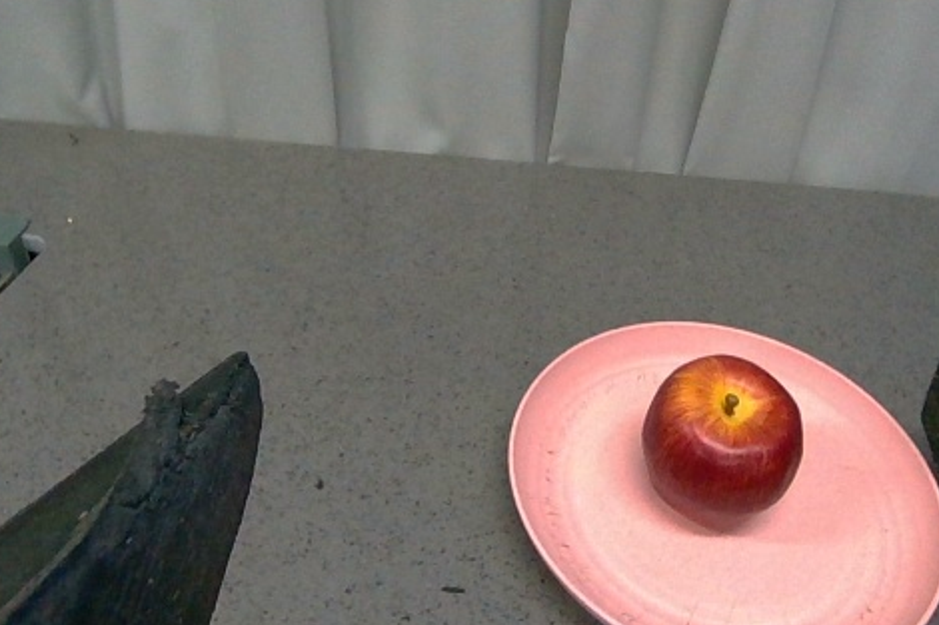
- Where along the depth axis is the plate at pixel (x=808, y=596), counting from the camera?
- 384 millimeters
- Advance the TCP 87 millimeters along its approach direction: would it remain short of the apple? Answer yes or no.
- yes
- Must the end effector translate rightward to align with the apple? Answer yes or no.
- yes
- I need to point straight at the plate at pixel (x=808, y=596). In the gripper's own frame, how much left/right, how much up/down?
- 133 millimeters right; 275 millimeters down
